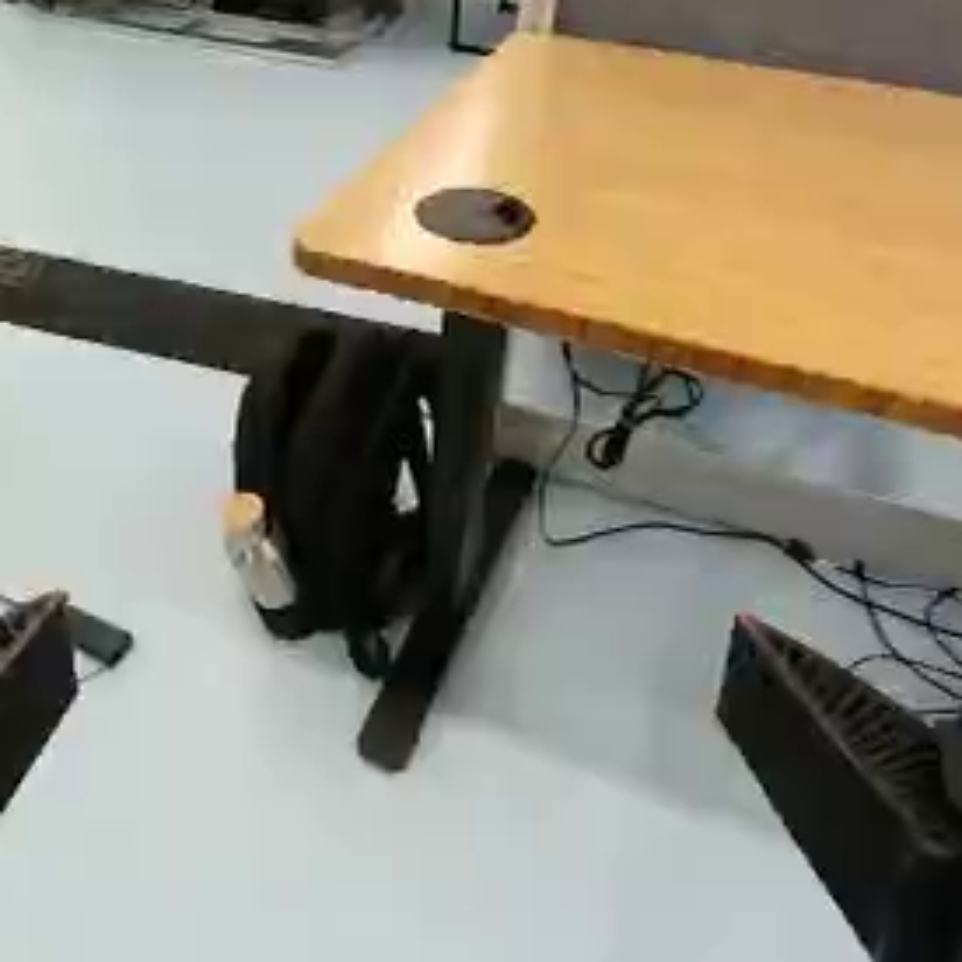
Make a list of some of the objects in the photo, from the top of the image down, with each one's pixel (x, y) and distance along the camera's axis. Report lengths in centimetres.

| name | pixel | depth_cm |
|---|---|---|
| black backpack | [334, 439] | 103.7 |
| black power adapter | [99, 641] | 118.1 |

